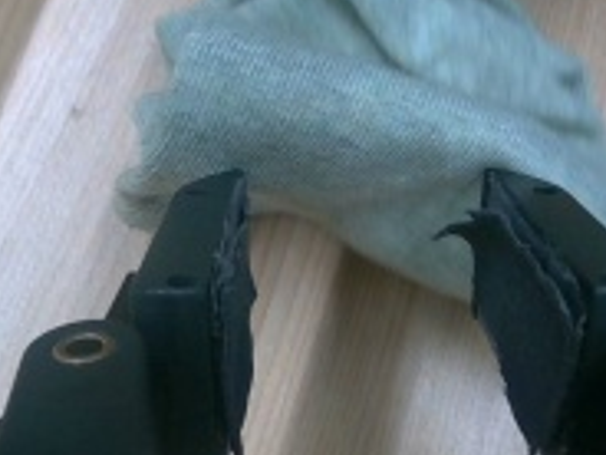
Depth to the point at (485, 380), please.
Answer: 0.134 m.
Between the point at (508, 301) and the point at (64, 407), what's closest to the camera?
Answer: The point at (64, 407).
The point at (64, 407) from the point at (251, 212), distance?
Answer: 0.076 m.
